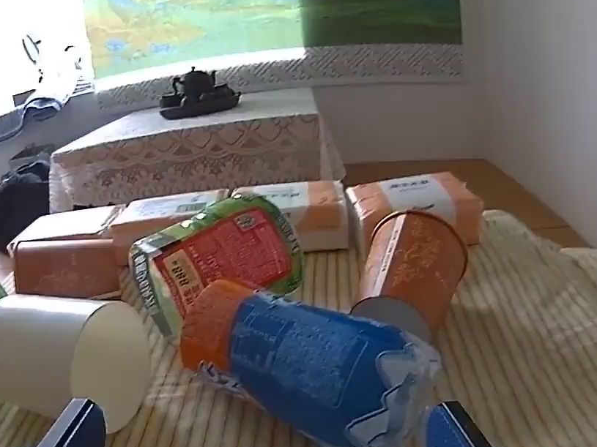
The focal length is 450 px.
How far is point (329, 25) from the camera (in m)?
1.49
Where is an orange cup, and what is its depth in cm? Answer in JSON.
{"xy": [417, 260], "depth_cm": 26.5}
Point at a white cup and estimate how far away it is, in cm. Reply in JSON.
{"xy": [43, 352], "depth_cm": 21.5}
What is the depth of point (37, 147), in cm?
173.3
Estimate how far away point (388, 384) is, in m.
0.18
